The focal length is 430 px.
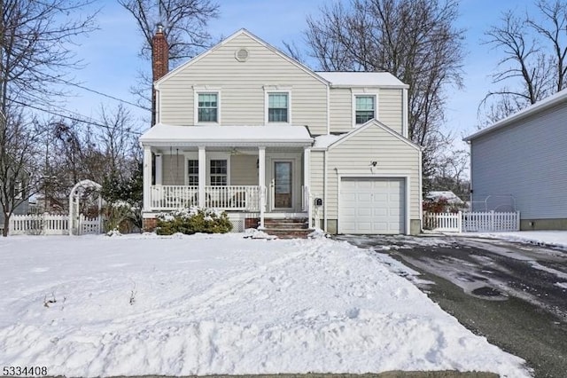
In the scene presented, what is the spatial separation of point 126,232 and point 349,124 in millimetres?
9824

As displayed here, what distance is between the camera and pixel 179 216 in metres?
14.0

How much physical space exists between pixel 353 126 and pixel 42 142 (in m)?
16.8

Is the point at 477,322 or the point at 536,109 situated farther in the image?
the point at 536,109

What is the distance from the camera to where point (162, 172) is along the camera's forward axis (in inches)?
675

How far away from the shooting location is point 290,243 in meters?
11.1

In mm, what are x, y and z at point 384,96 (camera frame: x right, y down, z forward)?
(4229, -3859, 18125)

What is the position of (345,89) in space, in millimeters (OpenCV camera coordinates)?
(2538, -4108, 17922)

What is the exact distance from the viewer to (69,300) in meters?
5.17

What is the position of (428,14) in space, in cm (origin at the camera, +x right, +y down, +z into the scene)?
(877, -1054, 2633)

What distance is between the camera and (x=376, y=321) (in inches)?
169

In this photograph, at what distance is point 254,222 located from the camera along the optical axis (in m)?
15.2

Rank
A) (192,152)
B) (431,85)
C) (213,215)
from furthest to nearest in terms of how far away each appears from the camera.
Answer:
(431,85), (192,152), (213,215)

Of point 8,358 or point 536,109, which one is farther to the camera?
point 536,109

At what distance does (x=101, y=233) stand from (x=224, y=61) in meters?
8.21

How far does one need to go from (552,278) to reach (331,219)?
29.5ft

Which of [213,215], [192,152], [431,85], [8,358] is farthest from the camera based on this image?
[431,85]

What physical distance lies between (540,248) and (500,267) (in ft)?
12.7

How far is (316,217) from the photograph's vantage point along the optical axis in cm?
1566

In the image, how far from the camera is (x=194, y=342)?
393 centimetres

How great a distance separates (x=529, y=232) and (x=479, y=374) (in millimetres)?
15331

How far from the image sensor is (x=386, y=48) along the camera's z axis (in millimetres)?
26812

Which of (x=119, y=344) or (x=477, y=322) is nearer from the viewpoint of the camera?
(x=119, y=344)
